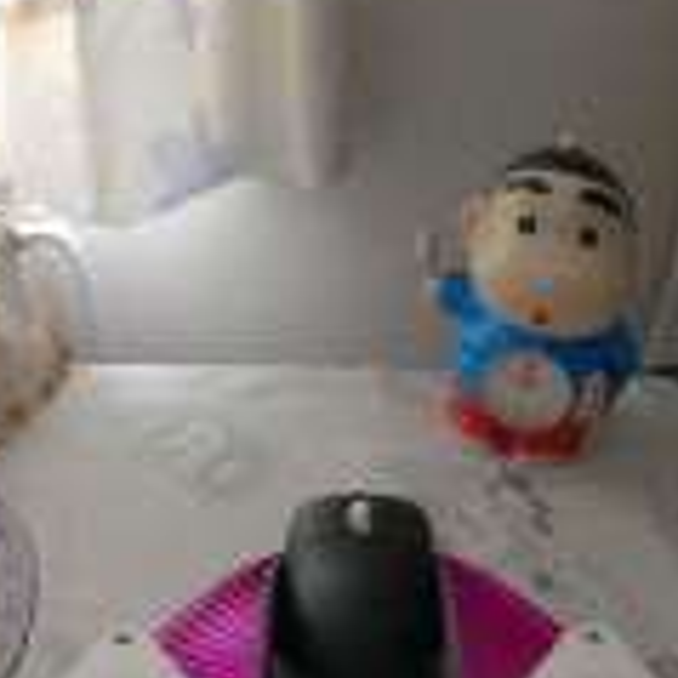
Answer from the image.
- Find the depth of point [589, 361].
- Roughly 29.7 cm.
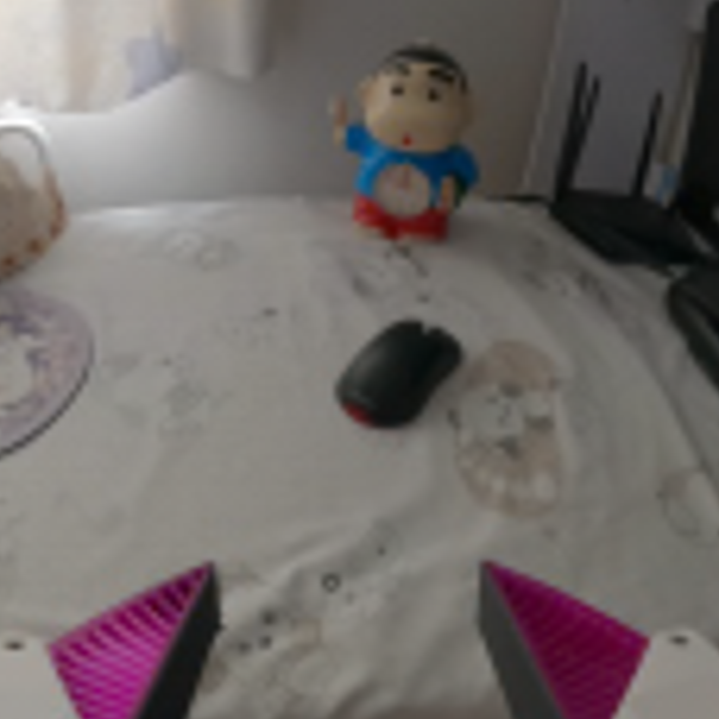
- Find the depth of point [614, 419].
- Roughly 44.5 cm.
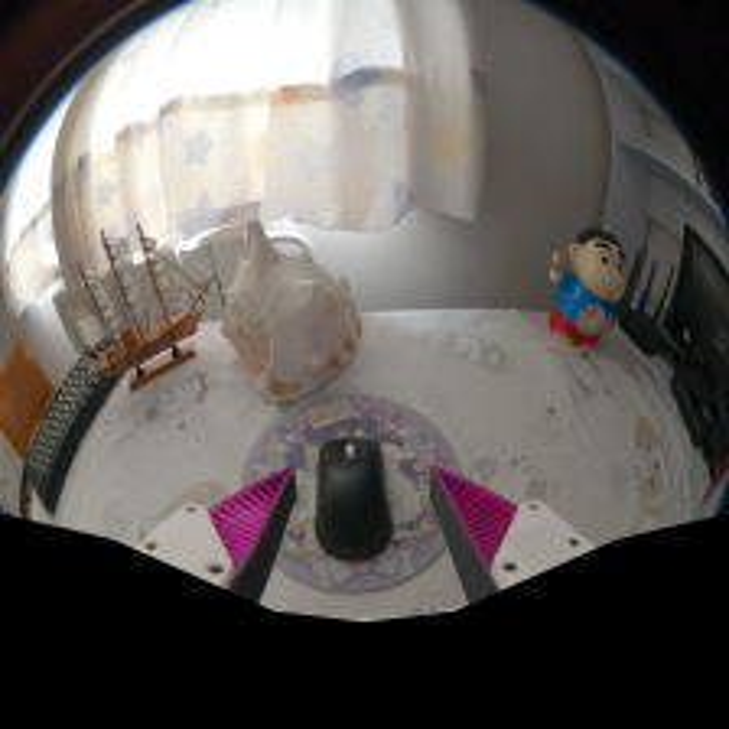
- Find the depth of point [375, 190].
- Roughly 41.9 cm.
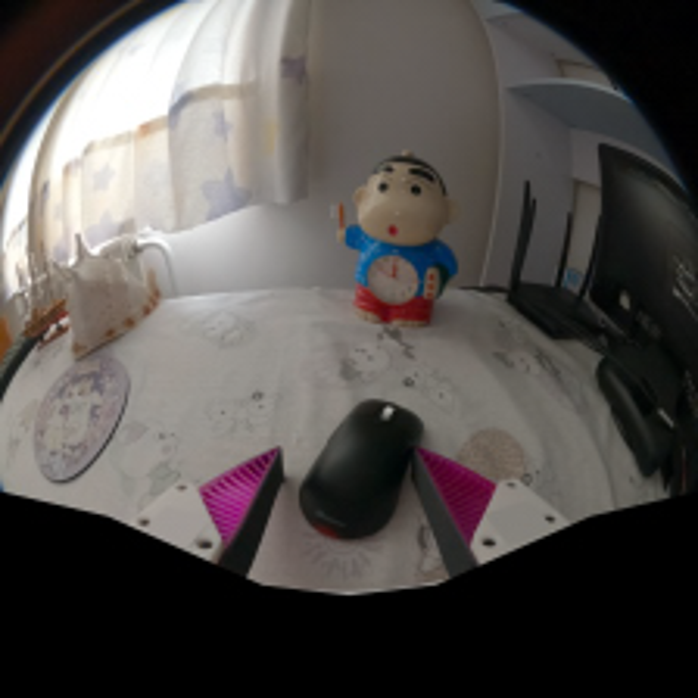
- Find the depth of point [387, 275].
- Roughly 32.5 cm.
